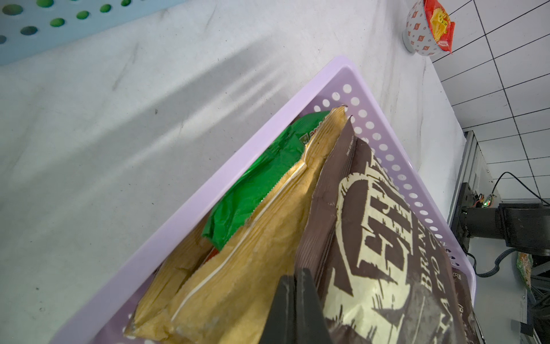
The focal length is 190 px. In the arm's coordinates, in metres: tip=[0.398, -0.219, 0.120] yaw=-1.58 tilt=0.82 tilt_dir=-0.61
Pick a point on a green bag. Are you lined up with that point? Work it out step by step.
Green bag: at (232, 211)
Where the gripper would land if it went straight down: (269, 272)
Offset right in the image ≈ -0.017 m
Offset up in the image ≈ 0.032 m
Image right, in the arm's axes = (cos(yaw), sin(yaw)) = (cos(-1.58), sin(-1.58)) = (-0.009, -1.000)
Image up, in the arm's axes = (-sin(yaw), cos(yaw)) = (1.000, -0.009)
Move = offset right × image right + offset up × image up = -0.017 × (-0.009, -1.000) + 0.032 × (1.000, -0.009) = (0.032, 0.017) m
Target = tip + move = (0.398, -0.219) + (0.032, 0.017) = (0.430, -0.202) m
Length of the move = √(0.032² + 0.017²) = 0.036 m
Lined up (within 0.02 m)? 0.036 ≥ 0.02, so no
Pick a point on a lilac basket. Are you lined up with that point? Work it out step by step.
Lilac basket: at (337, 86)
Where the gripper would land if it went straight down: (269, 272)
Offset right in the image ≈ 0.086 m
Offset up in the image ≈ 0.148 m
Image right, in the arm's axes = (cos(yaw), sin(yaw)) = (cos(-1.58), sin(-1.58)) = (-0.009, -1.000)
Image up, in the arm's axes = (-sin(yaw), cos(yaw)) = (1.000, -0.009)
Move = offset right × image right + offset up × image up = 0.086 × (-0.009, -1.000) + 0.148 × (1.000, -0.009) = (0.147, -0.087) m
Target = tip + move = (0.398, -0.219) + (0.147, -0.087) = (0.545, -0.306) m
Length of the move = √(0.147² + (-0.087)²) = 0.171 m
Lined up (within 0.02 m)? 0.171 ≥ 0.02, so no
